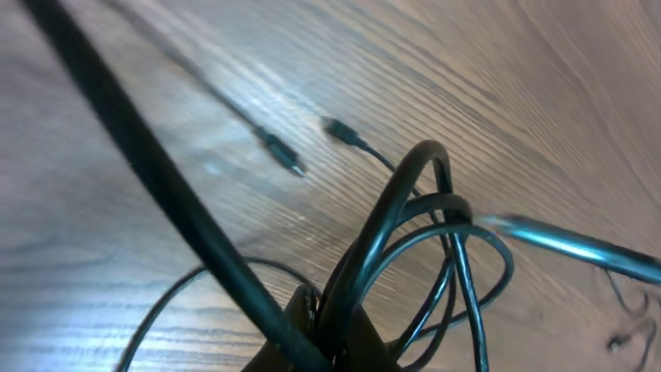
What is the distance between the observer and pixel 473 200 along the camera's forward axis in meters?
0.360

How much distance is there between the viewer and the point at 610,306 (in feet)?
1.789

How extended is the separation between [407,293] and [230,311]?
17.5 cm

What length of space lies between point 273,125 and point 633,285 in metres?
0.682

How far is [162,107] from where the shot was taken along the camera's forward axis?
21.7 cm

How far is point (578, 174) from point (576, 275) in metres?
0.152

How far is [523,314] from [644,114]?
35.5 cm

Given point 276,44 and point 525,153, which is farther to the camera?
point 525,153

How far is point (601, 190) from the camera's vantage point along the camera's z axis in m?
0.476

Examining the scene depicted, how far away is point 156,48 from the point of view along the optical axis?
210 millimetres

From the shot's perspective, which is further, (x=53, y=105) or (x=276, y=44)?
(x=276, y=44)

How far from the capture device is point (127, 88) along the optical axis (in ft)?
0.679

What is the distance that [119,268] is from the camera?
0.221 m

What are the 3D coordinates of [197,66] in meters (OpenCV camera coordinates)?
(-0.089, -0.080, 0.222)

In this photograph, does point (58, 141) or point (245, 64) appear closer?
point (58, 141)

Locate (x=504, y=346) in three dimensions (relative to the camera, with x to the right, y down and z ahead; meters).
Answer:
(0.223, 0.207, 0.430)

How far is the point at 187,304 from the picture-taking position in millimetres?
244
